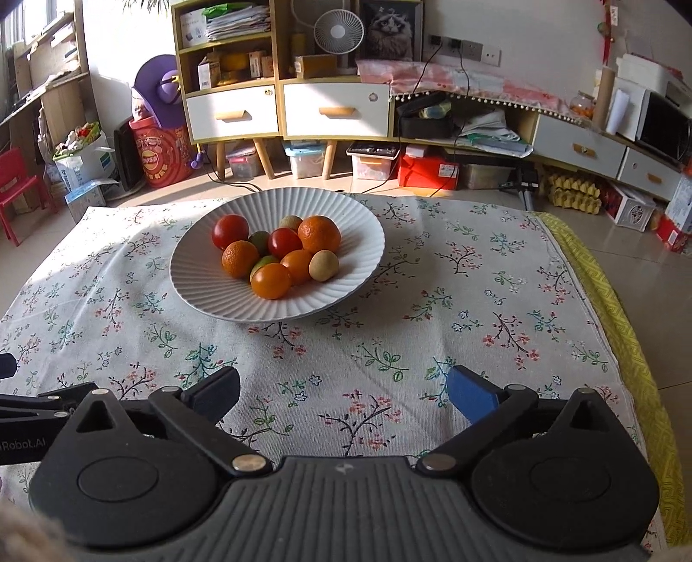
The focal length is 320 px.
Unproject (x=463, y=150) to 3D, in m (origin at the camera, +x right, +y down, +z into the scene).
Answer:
(0.411, -0.490, 0.966)

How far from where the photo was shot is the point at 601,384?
195mm

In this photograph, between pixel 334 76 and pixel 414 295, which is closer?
pixel 414 295

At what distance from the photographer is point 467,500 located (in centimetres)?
4.4

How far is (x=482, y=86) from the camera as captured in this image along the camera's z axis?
0.811 metres

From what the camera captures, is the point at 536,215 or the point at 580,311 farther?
the point at 536,215

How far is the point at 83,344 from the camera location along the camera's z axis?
24.1 centimetres

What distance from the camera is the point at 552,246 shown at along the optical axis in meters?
0.327

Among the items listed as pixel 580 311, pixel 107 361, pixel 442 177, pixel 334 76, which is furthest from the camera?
pixel 442 177

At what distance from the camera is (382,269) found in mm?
305

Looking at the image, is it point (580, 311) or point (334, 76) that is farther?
point (334, 76)

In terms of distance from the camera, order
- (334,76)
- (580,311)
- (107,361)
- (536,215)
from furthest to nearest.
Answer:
(334,76), (536,215), (580,311), (107,361)

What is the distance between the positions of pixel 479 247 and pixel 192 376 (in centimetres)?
30.8

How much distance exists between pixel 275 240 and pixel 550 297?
0.892 ft

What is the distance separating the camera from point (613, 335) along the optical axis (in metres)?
0.239

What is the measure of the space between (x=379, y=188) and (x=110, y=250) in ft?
2.981

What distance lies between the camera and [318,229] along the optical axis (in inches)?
10.91

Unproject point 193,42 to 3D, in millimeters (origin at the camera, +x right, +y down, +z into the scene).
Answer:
(-509, -860, 754)

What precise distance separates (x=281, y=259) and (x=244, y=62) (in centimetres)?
107.1

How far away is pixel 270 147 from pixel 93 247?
88.5cm

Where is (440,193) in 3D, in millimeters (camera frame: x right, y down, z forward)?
(340, -351, 1051)

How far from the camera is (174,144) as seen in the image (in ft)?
3.560

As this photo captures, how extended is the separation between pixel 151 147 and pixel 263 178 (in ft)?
1.679
